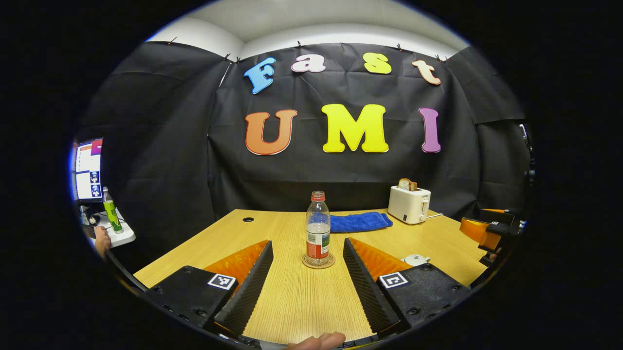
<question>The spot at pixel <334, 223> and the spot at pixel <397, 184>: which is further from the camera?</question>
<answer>The spot at pixel <397, 184> is more distant.</answer>
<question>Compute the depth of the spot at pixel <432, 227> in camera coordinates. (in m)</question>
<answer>About 0.455 m.</answer>
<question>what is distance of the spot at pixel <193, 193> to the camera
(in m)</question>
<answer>The depth is 0.651 m.</answer>
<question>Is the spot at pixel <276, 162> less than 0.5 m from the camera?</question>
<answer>No.</answer>
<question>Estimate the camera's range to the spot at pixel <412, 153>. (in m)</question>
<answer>Roughly 0.665 m from the viewpoint.</answer>
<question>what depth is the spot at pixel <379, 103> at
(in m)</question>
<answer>I'd say 0.680 m.</answer>
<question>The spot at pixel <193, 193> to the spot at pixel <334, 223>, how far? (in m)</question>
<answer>Just about 0.737 m.</answer>
